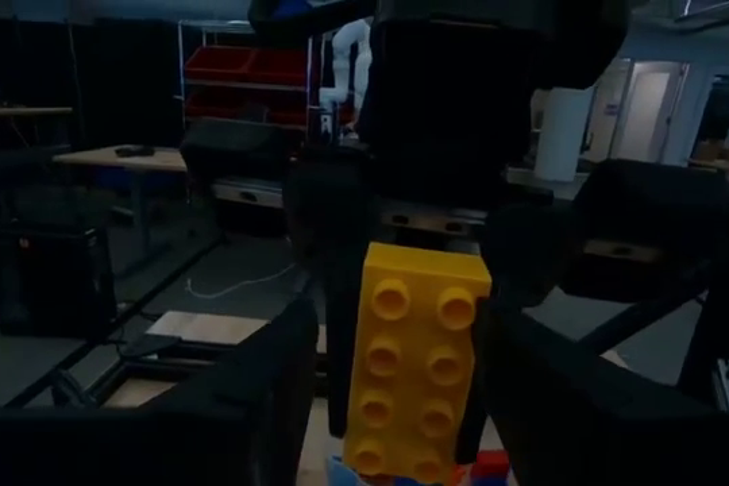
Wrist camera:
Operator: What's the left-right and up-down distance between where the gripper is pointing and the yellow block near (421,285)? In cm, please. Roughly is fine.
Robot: right by 0 centimetres and up by 1 centimetre
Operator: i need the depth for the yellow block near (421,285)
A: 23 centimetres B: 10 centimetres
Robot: B
